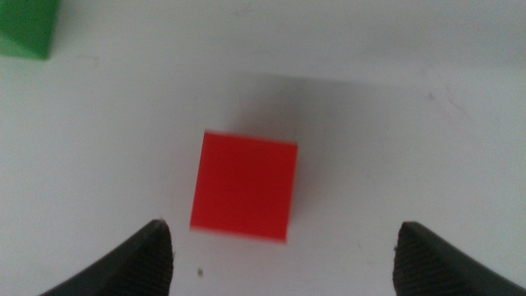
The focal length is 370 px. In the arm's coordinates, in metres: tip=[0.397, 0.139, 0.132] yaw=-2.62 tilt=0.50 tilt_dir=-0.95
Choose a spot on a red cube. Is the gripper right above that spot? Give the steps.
Red cube: at (245, 185)
Where the gripper would land: (283, 229)
Offset right in the picture ~ -0.019 m
Offset up in the picture ~ 0.021 m
Picture right, in the arm's axes = (cos(yaw), sin(yaw)) = (cos(-2.62), sin(-2.62)) = (-0.867, -0.498)
Picture up, in the arm's axes = (-sin(yaw), cos(yaw)) = (0.498, -0.867)
Move = offset right * picture right + offset up * picture up = -0.019 * (-0.867, -0.498) + 0.021 * (0.498, -0.867) = (0.027, -0.009) m
Goal = tip + move = (0.397, 0.139) + (0.027, -0.009) = (0.424, 0.130) m
Distance to move = sqrt(0.027**2 + (-0.009)**2) = 0.028 m
Lined up (within 0.02 m)? 0.028 >= 0.02, so no
